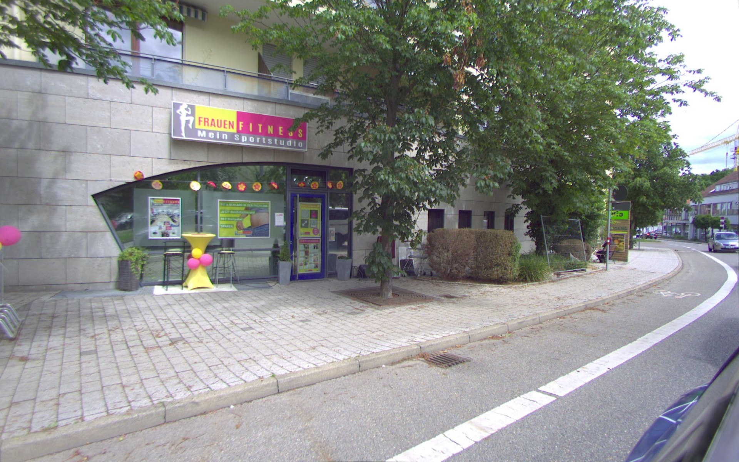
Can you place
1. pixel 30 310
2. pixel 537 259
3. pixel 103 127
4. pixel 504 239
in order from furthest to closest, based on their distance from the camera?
pixel 537 259
pixel 504 239
pixel 103 127
pixel 30 310

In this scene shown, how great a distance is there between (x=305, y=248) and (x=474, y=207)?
6.67 metres

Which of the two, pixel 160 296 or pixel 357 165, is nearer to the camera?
pixel 160 296

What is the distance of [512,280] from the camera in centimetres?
1118

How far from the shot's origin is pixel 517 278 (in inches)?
445

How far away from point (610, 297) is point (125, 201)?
1091 cm

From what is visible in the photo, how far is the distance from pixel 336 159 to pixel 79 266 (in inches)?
238

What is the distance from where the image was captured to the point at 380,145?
20.3 feet

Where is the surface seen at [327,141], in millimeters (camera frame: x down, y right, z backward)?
(-2114, -971, -9926)

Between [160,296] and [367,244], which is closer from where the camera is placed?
[160,296]

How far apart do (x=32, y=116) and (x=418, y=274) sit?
9211 millimetres

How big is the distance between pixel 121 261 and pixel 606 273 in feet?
46.9

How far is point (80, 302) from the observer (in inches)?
258

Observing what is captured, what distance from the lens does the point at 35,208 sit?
7.36 meters

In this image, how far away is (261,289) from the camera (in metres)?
8.35

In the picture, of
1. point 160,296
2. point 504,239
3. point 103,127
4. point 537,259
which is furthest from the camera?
point 537,259

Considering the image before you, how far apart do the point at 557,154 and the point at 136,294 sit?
1109 cm

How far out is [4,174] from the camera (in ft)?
23.5

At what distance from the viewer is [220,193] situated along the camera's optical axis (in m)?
8.91

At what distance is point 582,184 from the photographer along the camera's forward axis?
460 inches

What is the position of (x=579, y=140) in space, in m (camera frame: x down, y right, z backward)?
(-2.59, 6.70, -11.90)

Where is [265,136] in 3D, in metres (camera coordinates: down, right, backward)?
(-2.02, -2.32, -8.97)

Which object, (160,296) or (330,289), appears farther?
(330,289)
